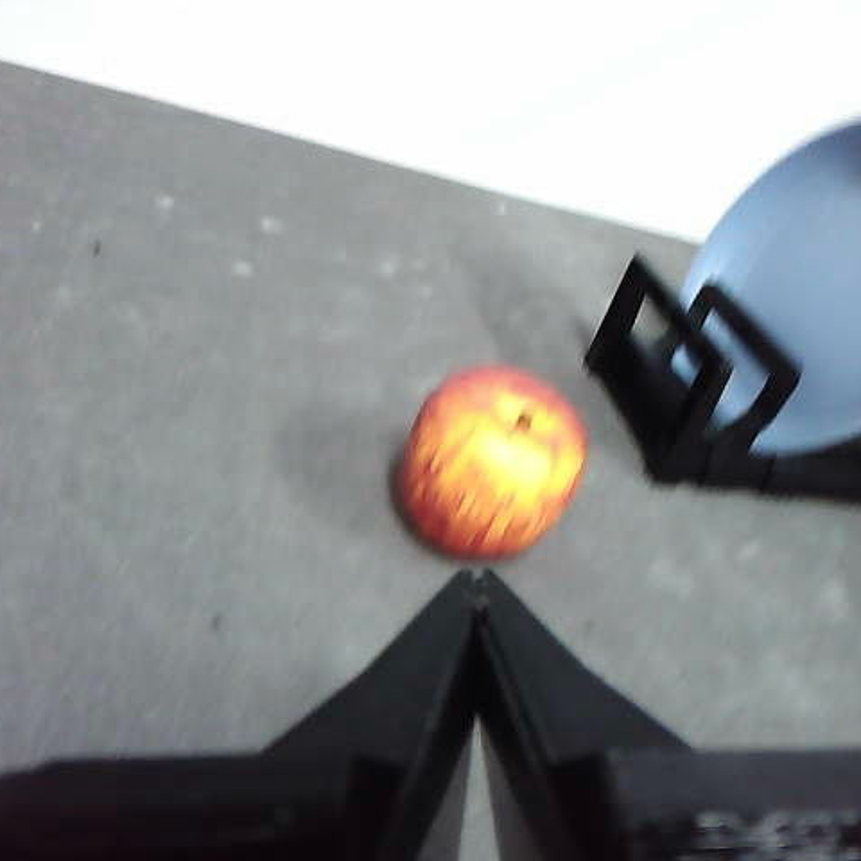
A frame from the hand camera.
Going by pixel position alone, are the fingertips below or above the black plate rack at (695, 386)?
The fingertips appear below the black plate rack at (695, 386) in the picture.
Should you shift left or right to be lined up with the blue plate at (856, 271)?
The blue plate at (856, 271) is positioned to the gripper's right.
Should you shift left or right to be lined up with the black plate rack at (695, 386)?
The black plate rack at (695, 386) is positioned to the gripper's right.
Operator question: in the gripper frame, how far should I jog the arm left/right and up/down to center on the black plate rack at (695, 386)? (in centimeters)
To center the black plate rack at (695, 386) on the tool axis, the gripper moves 11.2 centimeters right and 5.2 centimeters down.
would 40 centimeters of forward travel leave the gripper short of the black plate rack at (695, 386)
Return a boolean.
false
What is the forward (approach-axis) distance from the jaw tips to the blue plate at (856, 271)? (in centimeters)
The along-axis distance from the fingertips to the blue plate at (856, 271) works out to 35.3 centimeters.
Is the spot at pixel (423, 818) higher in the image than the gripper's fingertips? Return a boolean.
False.
